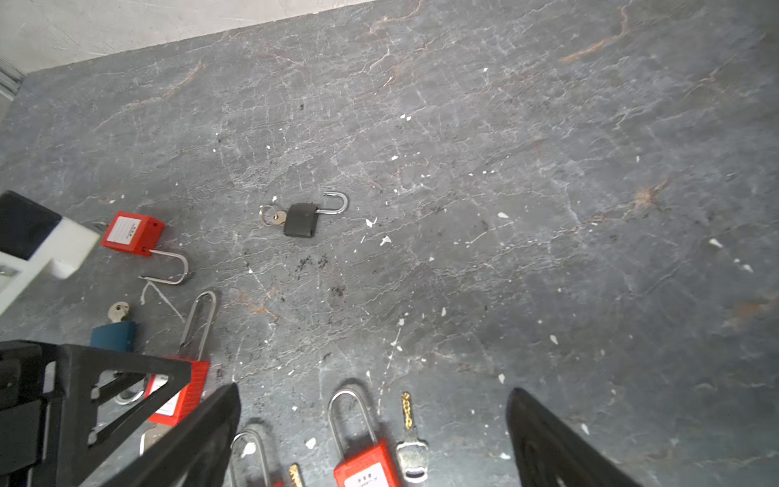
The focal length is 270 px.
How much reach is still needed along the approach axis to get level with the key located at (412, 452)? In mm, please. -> 54 millimeters from the fingertips.
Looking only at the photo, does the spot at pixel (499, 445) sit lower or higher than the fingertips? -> In the photo, the spot at pixel (499, 445) appears lower than the fingertips.
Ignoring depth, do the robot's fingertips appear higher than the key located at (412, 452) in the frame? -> Yes.
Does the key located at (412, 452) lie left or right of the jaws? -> Should be right.
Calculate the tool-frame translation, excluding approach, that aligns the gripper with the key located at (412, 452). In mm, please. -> The gripper should go 31 millimeters to the right and 132 millimeters down.
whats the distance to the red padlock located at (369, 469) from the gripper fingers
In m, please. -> About 0.132 meters.
